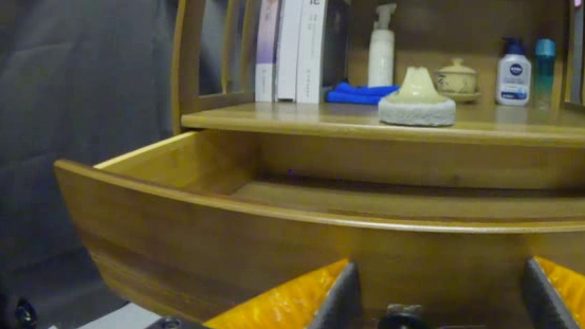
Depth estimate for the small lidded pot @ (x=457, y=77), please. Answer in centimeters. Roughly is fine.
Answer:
48
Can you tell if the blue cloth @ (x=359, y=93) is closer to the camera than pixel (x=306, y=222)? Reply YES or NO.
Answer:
NO
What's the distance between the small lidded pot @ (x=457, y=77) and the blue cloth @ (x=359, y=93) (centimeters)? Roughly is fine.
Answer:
17
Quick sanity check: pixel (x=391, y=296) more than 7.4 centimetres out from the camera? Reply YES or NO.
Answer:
YES
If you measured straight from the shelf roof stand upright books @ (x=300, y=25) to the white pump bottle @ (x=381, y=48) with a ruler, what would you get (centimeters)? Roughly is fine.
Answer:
16
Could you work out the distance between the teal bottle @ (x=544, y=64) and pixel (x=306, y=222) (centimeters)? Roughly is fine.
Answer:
56
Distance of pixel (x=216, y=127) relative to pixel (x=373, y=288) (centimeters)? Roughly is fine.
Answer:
26
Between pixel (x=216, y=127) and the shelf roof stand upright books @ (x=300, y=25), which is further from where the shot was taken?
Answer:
shelf roof stand upright books @ (x=300, y=25)
